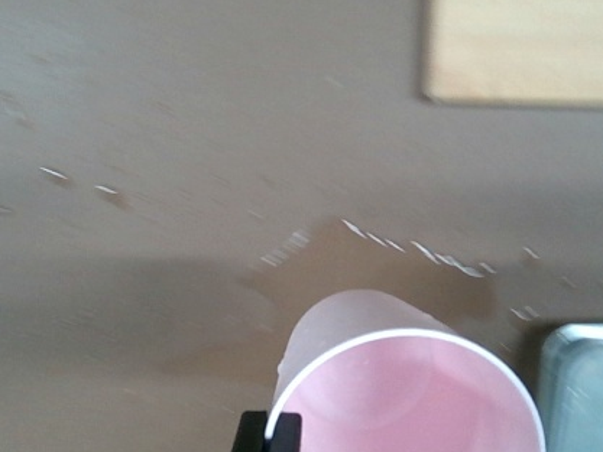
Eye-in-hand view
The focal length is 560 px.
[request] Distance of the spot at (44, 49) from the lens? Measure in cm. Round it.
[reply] 33 cm
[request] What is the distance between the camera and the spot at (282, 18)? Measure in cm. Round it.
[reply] 33 cm
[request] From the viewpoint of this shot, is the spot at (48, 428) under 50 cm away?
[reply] yes
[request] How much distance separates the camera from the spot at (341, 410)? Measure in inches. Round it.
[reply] 9 in
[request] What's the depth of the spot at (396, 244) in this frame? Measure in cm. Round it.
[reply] 35 cm
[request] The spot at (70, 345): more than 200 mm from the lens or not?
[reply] yes
